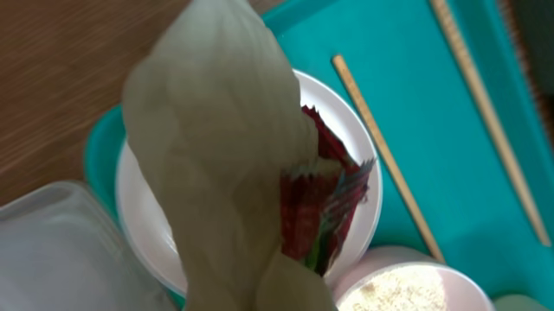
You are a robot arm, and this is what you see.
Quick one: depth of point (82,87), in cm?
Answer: roughly 19.7 cm
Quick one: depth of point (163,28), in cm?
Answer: roughly 19.0 cm
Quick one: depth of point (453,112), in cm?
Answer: roughly 20.3 cm
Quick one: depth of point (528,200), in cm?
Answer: roughly 21.8 cm
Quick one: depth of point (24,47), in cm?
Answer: roughly 19.1 cm
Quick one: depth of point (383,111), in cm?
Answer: roughly 20.1 cm
